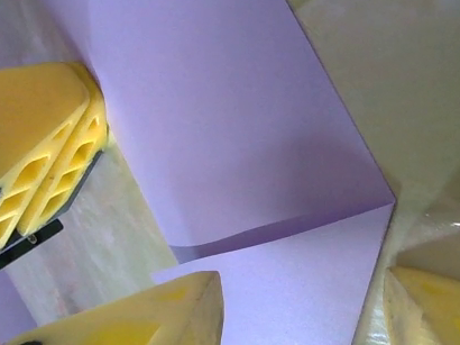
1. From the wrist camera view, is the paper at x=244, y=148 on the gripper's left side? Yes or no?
Yes.
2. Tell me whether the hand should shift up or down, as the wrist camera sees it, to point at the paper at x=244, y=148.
From the wrist cam's viewpoint, getting the tool on the paper at x=244, y=148 means going up.
